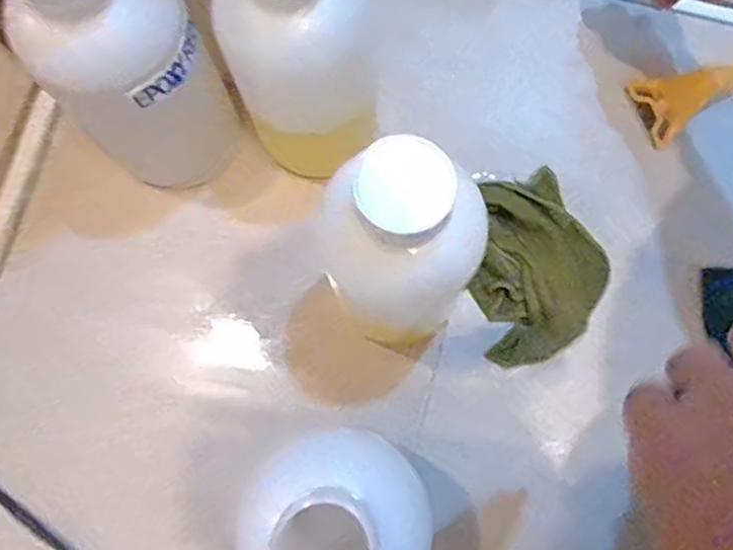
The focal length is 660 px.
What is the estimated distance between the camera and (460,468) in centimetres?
48.5

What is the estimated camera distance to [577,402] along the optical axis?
0.49 m

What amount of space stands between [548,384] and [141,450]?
0.989 feet

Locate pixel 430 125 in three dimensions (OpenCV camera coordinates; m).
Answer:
(0.054, -0.125, 0.546)

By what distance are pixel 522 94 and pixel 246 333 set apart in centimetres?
30.0

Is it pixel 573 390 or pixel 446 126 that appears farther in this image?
pixel 446 126

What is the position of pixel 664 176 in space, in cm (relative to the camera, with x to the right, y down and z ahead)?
(24.9, -8.2, 53.0)

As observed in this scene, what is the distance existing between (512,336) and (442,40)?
0.26 m

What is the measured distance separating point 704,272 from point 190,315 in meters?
0.40

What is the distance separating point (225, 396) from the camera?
504 mm

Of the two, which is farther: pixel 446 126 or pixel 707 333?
pixel 446 126

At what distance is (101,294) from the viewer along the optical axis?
1.731 ft

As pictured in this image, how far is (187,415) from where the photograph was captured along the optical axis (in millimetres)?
502

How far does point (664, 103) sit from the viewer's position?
0.54m

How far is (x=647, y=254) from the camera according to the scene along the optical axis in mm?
513

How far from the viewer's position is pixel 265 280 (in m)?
0.53

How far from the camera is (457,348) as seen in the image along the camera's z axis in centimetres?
50.4

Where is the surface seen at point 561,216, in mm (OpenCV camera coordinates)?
(151, -45, 500)

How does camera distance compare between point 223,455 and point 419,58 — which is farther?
point 419,58

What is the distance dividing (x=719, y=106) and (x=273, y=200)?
0.38 m
